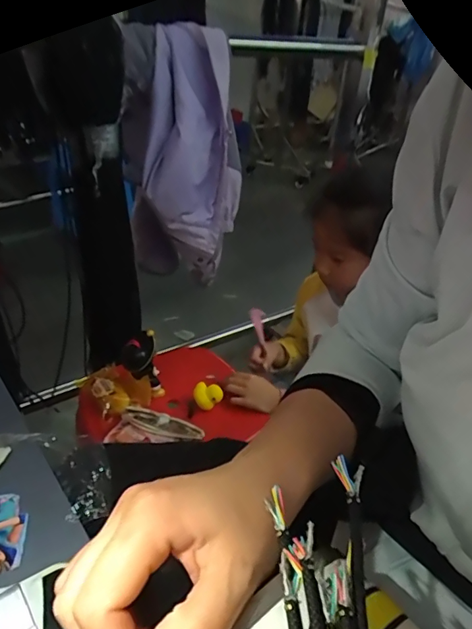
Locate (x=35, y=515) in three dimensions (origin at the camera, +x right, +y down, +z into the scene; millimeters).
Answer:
(-176, 177, 392)

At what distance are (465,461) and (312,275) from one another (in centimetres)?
79.3

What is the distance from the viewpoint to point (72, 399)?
103.1cm

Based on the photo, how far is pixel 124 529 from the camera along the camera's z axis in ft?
0.580

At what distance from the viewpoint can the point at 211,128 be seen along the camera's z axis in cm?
88.8

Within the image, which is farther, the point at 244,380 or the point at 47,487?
the point at 244,380

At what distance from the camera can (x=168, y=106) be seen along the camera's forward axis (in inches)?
33.57

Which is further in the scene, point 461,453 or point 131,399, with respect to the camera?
point 131,399

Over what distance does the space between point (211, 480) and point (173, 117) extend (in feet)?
2.669

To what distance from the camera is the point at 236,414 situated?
0.724 metres

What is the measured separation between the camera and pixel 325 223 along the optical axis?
76.7 cm

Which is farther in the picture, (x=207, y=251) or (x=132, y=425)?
(x=207, y=251)

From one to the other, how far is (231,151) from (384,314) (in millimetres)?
696

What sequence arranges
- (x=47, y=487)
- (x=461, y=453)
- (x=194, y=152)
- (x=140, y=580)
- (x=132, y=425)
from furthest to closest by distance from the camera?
(x=194, y=152)
(x=132, y=425)
(x=47, y=487)
(x=461, y=453)
(x=140, y=580)

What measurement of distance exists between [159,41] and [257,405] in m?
0.668

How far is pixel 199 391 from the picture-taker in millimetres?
725

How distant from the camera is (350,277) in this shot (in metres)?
0.779

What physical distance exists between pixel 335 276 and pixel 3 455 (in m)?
0.596

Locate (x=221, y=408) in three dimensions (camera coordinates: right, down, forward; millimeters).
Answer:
(-23, 154, 730)

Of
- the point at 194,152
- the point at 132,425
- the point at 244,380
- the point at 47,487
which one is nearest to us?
the point at 47,487

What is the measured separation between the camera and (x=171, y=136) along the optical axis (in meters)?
0.869

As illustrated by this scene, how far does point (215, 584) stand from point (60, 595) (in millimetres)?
63

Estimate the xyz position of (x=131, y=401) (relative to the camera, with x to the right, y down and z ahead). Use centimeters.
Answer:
(-16.7, 13.9, 71.2)
